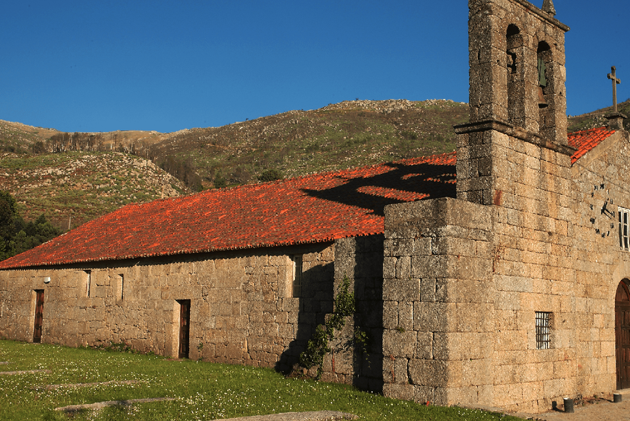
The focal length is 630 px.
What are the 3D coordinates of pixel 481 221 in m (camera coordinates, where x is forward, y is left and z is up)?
(9.83, -2.60, -0.17)

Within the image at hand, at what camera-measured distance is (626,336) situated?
45.7ft

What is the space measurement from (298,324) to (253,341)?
1634 mm

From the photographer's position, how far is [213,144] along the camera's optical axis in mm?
77839

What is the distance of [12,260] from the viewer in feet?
76.1

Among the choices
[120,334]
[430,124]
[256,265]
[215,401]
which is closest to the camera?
[215,401]

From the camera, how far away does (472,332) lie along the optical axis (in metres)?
9.39

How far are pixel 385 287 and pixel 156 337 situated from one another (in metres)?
9.12

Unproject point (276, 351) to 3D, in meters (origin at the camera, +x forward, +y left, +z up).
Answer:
(13.86, 0.82, -3.03)

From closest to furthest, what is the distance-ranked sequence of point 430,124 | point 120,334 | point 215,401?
point 215,401, point 120,334, point 430,124

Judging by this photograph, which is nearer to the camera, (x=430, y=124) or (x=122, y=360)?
(x=122, y=360)

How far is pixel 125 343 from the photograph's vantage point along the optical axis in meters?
18.0

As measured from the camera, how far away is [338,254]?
1150cm

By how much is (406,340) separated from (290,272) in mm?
4818

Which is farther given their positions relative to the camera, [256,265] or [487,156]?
[256,265]

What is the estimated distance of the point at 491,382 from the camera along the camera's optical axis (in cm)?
965

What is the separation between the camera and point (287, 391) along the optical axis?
1016 centimetres

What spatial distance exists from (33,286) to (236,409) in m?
15.7

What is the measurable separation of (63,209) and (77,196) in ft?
9.89

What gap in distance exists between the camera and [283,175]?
174 feet

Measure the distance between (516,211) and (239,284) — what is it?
709cm

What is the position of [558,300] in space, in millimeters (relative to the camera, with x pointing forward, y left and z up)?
(11447, -4465, -1649)

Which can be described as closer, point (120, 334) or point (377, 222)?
point (377, 222)
